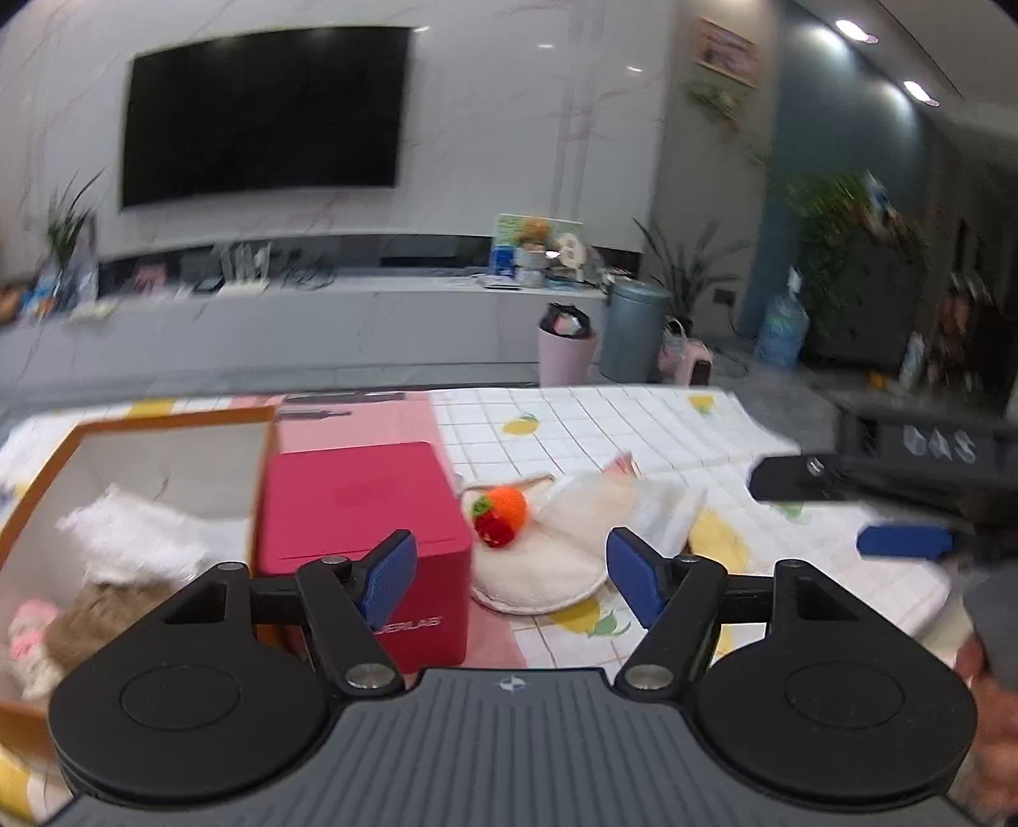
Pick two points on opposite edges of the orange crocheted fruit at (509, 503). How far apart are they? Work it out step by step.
Actual span ≈ 3.8 cm
Edge pixels: (494, 488), (526, 520)
Apparent span = √((526 - 494)² + (520 - 488)²) = 45 px
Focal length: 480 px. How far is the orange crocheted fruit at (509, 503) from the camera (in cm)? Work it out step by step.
Distance from the camera = focal length · actual span / apparent span = 480 · 3.8 / 45 = 40.5 cm
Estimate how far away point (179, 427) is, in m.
0.33
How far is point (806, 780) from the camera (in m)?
0.04
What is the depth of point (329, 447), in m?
0.50
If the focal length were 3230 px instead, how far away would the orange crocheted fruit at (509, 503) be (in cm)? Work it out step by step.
Distance from the camera = focal length · actual span / apparent span = 3230 · 3.8 / 45 = 272.8 cm
